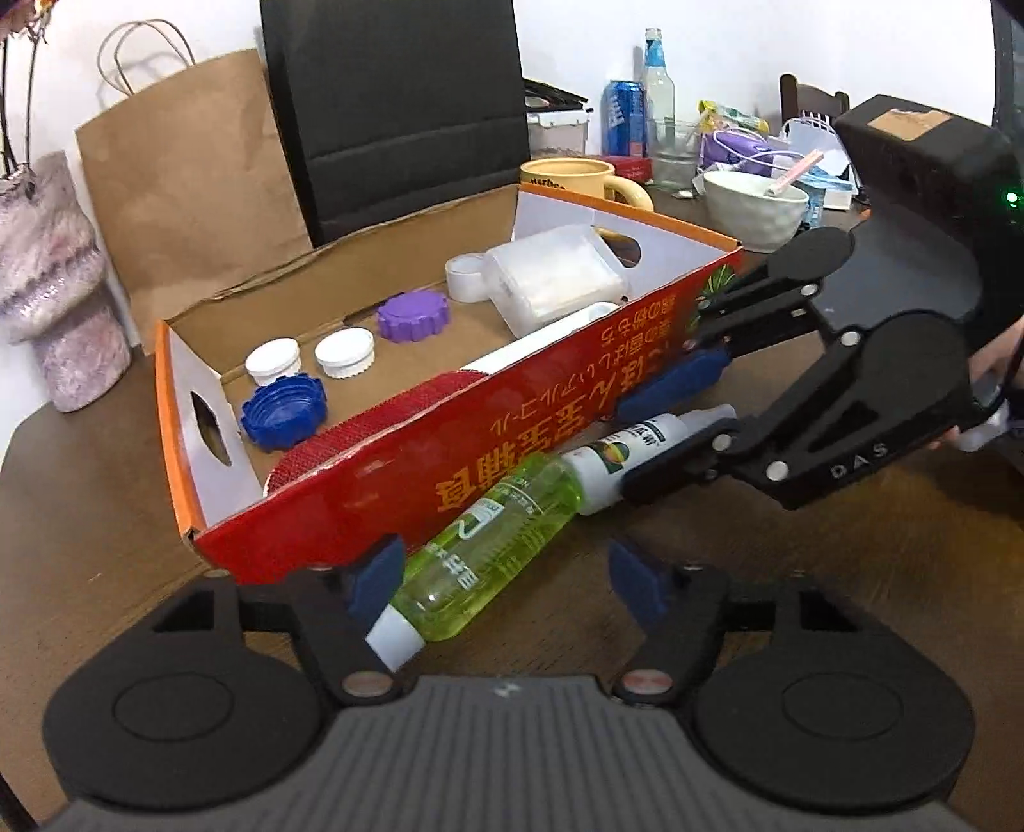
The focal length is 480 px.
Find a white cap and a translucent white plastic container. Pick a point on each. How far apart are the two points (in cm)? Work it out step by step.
White cap: pixel (343, 353), depth: about 28.9 cm
Translucent white plastic container: pixel (545, 276), depth: about 29.6 cm
Difference across the image: about 13.8 cm
Depth difference = 29.6 - 28.9 = 0.7 cm
Distance = sqrt(difference across the image^2 + depth difference^2) = sqrt(13.8^2 + 0.7^2) = 13.8 cm
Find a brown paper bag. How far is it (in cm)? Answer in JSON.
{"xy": [186, 169], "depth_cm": 33.0}
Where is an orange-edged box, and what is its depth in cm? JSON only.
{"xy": [407, 478], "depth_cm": 15.6}
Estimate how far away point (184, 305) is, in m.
0.387
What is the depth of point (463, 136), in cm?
43.7
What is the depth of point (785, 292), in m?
0.172
